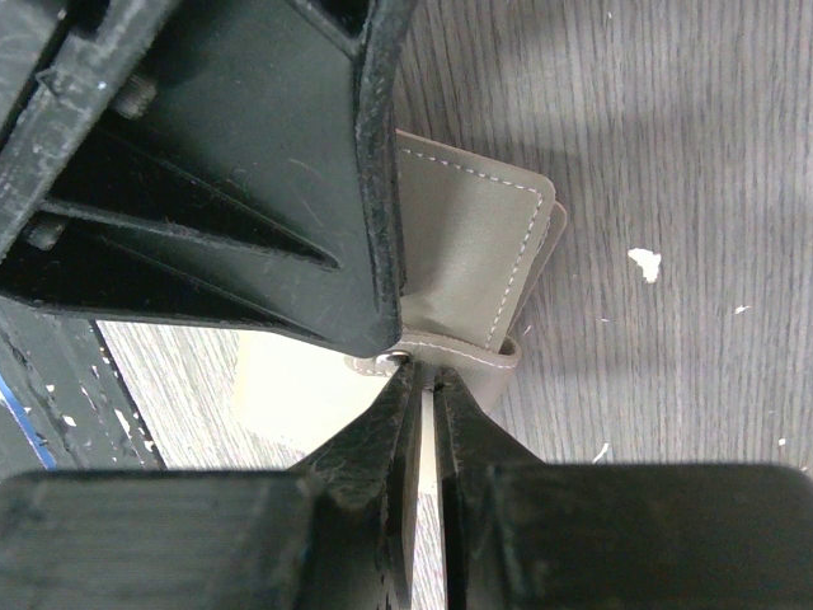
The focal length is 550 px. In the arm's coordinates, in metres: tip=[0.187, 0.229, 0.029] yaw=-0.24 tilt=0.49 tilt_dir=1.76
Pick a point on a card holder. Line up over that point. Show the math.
Card holder: pixel (464, 240)
Spot straight below the gripper: (441, 342)
Error right in the image ≈ 0.010 m
Error up in the image ≈ 0.039 m
Image right, in the arm's axes = (cos(yaw), sin(yaw)) = (cos(-0.24), sin(-0.24)) = (0.971, -0.238)
Image up, in the arm's axes = (-sin(yaw), cos(yaw)) = (0.238, 0.971)
Move = error right × image right + error up × image up = 0.010 × (0.971, -0.238) + 0.039 × (0.238, 0.971) = (0.019, 0.035) m
Goal = tip + move = (0.187, 0.229) + (0.019, 0.035) = (0.206, 0.264) m
Distance to move = √(0.019² + 0.035²) = 0.040 m
Lined up to begin with (within 0.02 m)? 0.040 ≥ 0.02, so no
